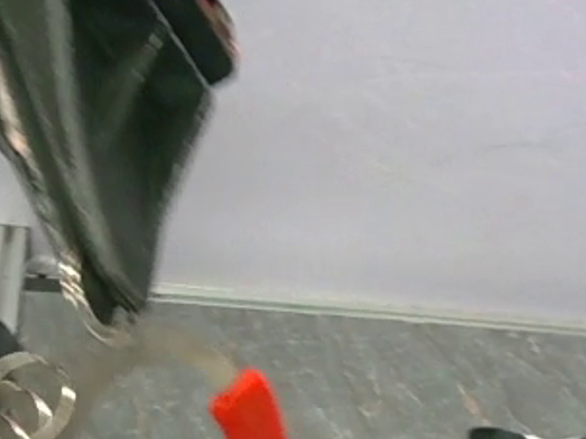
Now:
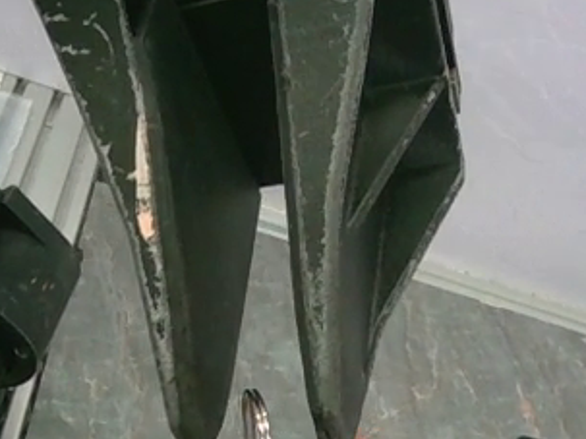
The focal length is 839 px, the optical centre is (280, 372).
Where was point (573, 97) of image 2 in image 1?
[435, 119]
